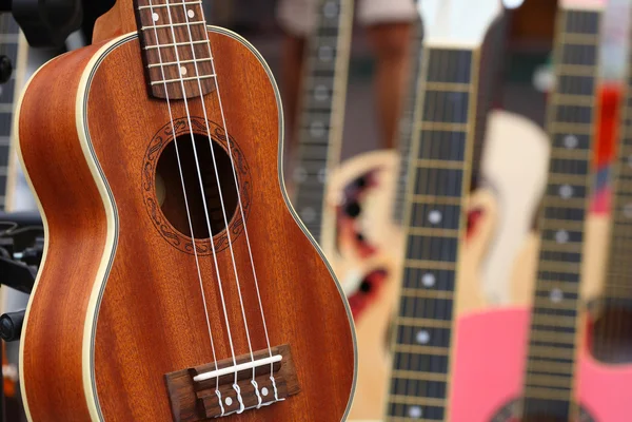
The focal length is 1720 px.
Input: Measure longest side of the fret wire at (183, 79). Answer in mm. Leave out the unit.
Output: 41
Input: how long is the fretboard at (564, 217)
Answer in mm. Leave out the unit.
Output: 380
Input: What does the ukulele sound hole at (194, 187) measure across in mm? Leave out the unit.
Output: 52
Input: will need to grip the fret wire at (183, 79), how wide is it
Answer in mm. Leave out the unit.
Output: 2
